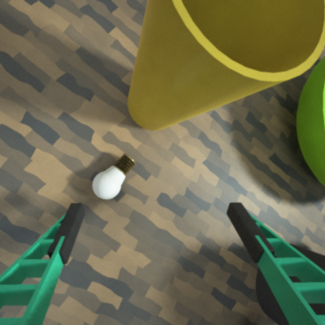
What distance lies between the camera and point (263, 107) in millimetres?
220

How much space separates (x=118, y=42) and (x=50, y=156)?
12.0 cm

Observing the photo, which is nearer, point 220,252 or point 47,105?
point 47,105

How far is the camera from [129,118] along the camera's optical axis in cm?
16.2

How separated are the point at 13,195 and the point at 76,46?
134mm

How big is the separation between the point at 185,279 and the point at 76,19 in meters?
0.254

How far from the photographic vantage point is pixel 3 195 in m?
0.123

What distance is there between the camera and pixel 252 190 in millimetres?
207

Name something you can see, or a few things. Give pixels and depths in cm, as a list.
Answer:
- cup [205, 74]: 6.6 cm
- bulb [112, 178]: 13.4 cm

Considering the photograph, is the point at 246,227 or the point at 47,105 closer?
the point at 246,227

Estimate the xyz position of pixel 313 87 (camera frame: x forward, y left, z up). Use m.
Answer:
(0.186, -0.138, 0.070)

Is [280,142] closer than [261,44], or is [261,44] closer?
[261,44]

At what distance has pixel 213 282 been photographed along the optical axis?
0.182 meters

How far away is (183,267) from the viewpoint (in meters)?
0.172

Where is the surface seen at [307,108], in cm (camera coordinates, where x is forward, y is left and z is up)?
(18.7, -13.4, 5.1)

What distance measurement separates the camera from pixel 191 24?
0.055m

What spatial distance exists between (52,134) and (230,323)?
24.3 centimetres

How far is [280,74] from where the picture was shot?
2.62 inches
